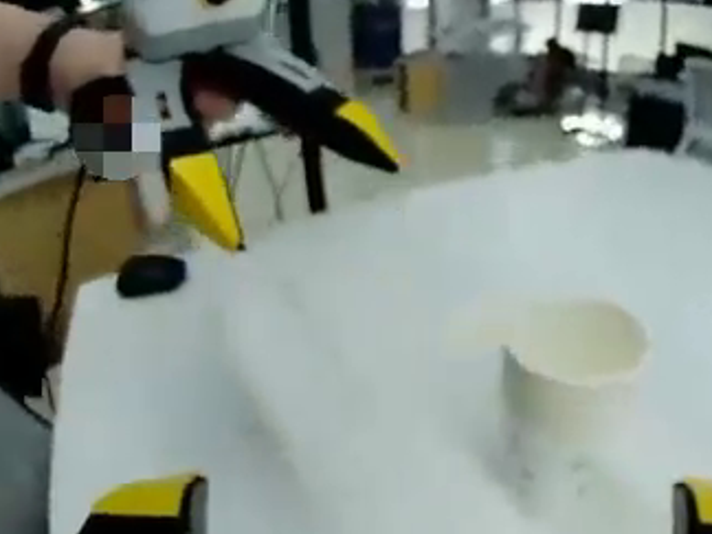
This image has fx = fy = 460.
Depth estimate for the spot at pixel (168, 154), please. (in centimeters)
approx. 22.5 centimeters
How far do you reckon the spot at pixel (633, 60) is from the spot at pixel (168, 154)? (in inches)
approx. 216.3 inches
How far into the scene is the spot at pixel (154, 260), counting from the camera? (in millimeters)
approx. 553 millimeters
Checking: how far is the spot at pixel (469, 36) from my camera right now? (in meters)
approx. 5.527 meters
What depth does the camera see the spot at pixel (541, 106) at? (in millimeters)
approx. 4959 millimeters
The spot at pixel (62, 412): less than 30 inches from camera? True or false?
true
